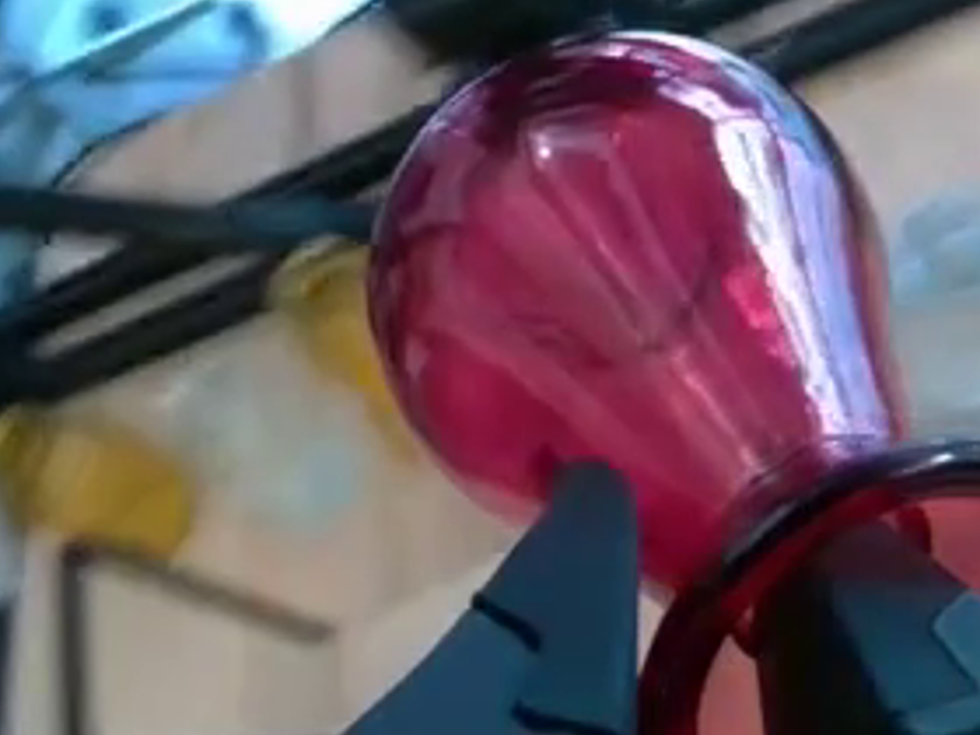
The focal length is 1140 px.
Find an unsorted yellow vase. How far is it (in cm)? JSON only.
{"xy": [99, 488], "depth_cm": 52.1}
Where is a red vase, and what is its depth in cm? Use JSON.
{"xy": [628, 285], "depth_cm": 11.7}
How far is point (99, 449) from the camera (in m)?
0.52
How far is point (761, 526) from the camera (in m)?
0.09
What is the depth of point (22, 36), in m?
2.11
